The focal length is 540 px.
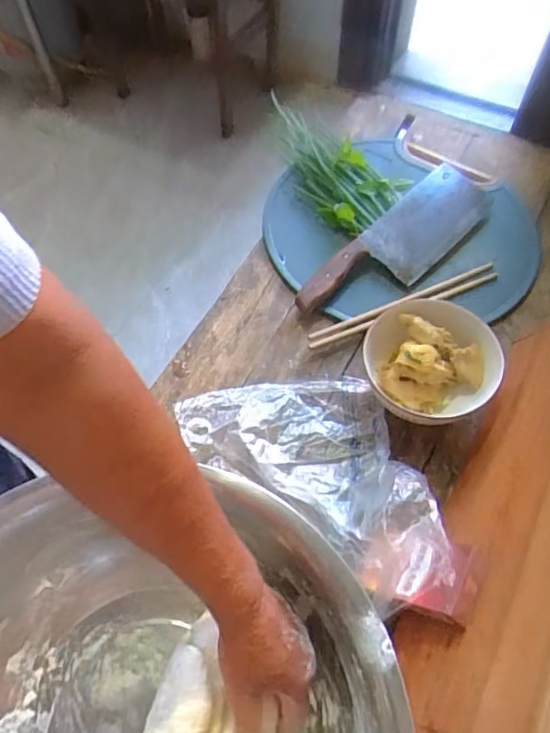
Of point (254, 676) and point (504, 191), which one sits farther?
point (504, 191)

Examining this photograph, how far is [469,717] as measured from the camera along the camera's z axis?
1.192 ft

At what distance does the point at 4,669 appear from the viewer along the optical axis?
1.563 feet

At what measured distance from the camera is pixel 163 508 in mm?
324

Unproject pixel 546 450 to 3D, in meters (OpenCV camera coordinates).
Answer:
(0.231, 0.071, 0.464)

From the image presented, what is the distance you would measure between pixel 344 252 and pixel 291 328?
117 mm

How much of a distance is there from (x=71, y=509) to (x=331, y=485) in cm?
24.6

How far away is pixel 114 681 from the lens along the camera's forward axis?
484 mm

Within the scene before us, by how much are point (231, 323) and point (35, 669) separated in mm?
403

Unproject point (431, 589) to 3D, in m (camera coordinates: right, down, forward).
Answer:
(0.125, 0.178, 0.435)

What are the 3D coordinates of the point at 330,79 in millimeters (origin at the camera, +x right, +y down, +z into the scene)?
(177, -912, 1731)

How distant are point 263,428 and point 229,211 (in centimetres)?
106.7

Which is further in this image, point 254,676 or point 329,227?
point 329,227

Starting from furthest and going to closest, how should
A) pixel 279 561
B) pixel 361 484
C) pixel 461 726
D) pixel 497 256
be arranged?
pixel 497 256 > pixel 361 484 > pixel 279 561 > pixel 461 726

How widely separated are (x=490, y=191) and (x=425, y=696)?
24.12 inches

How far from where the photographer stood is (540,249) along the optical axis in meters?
0.698

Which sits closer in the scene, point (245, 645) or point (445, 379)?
point (245, 645)

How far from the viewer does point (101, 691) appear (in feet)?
1.575

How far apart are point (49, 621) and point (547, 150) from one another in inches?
34.11

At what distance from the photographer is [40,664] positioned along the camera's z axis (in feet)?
1.603

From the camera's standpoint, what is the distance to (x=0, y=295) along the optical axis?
9.36 inches

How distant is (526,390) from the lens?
21.16 inches

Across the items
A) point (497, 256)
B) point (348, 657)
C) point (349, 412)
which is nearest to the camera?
point (348, 657)
